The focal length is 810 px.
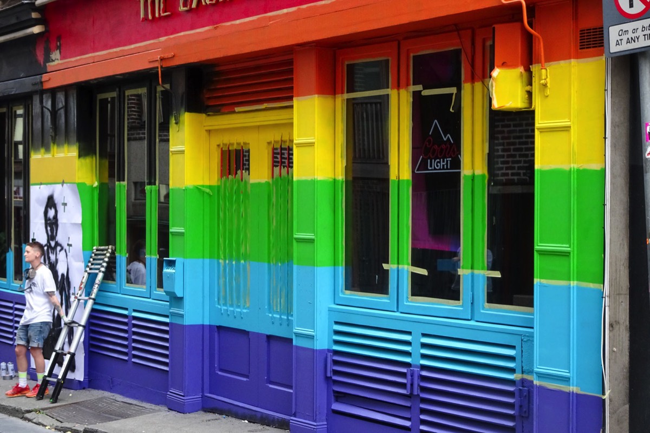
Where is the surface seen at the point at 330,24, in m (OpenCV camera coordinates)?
(0.04, -1.65, 6.91)

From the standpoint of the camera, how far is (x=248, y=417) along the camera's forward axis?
26.9ft

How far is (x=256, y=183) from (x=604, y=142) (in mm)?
3954

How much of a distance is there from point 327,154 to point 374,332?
164 centimetres

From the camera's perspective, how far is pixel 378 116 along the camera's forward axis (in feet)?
23.1

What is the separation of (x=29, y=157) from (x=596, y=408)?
877 cm

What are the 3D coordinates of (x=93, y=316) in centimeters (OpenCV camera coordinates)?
(-294, 128, 1030)

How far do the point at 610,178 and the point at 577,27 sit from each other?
1.06 meters

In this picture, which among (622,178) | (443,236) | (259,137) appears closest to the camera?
(622,178)

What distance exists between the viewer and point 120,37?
962cm

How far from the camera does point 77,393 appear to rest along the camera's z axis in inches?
394

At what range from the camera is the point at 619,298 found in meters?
5.20

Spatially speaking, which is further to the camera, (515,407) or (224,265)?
(224,265)

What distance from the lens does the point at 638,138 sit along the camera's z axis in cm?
517

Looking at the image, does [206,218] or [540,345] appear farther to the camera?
[206,218]

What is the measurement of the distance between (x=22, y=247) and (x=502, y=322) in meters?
7.98

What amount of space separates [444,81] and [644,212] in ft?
6.71

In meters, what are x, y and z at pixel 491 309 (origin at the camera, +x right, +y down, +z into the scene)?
(1.27, 0.71, 6.16)

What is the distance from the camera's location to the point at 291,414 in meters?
7.72

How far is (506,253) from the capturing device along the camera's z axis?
20.0 feet

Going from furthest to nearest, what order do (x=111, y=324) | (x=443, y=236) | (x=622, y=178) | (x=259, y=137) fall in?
1. (x=111, y=324)
2. (x=259, y=137)
3. (x=443, y=236)
4. (x=622, y=178)

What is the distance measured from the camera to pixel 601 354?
522 cm

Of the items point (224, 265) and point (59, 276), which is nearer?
point (224, 265)
